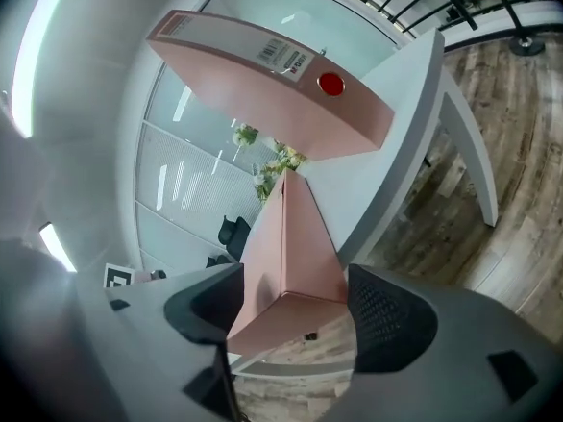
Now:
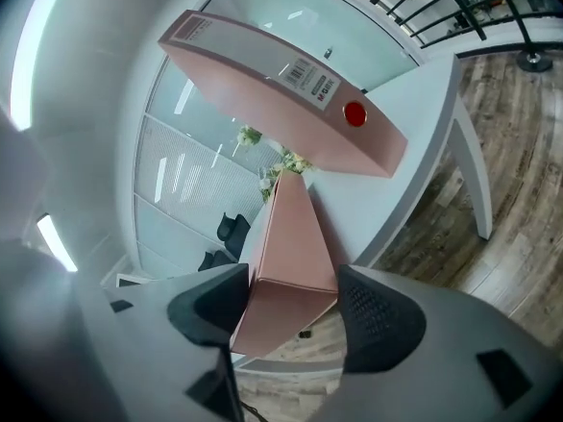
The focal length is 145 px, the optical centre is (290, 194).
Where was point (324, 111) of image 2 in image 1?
[297, 82]
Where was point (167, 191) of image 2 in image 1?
[169, 198]
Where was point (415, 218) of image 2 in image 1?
[417, 210]
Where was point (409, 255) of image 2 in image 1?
[414, 248]
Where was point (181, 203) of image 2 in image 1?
[182, 209]
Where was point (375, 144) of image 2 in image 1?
[357, 114]
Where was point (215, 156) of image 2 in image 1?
[216, 161]
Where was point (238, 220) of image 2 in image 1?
[239, 223]
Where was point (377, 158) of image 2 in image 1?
[362, 130]
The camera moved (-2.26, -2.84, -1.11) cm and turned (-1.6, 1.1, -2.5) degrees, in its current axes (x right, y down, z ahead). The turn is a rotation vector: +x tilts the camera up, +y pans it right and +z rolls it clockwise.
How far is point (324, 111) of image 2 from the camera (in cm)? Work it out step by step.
In image 1: (297, 82)
Lens distortion: too large to triangulate
Depth ≈ 12.6 cm
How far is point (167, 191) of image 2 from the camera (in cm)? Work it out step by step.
In image 1: (169, 198)
Lens distortion: too large to triangulate
Depth ≈ 146.2 cm
